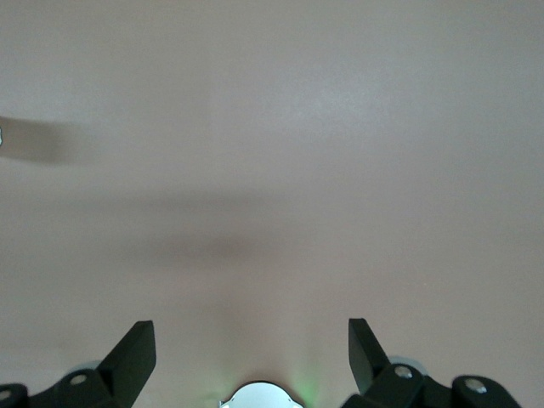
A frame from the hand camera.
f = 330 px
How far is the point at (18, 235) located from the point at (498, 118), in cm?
around 97.0 cm

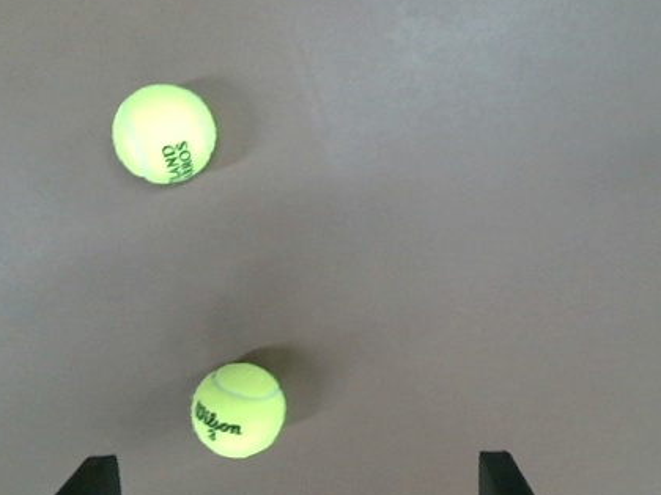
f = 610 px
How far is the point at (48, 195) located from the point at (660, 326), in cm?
around 48.1 cm

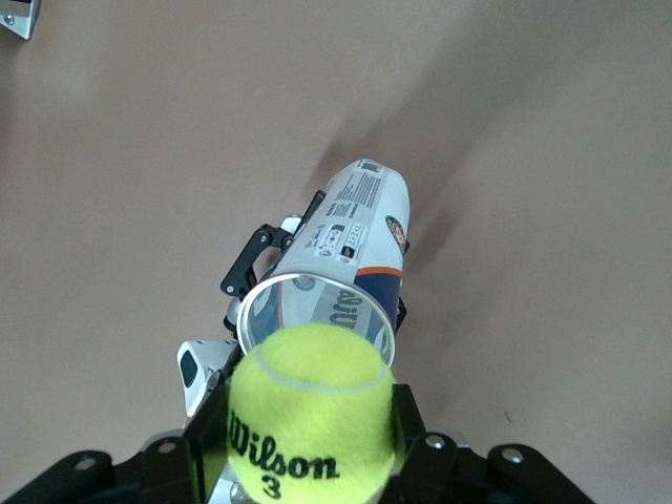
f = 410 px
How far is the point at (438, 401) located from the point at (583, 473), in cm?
around 19.6 cm

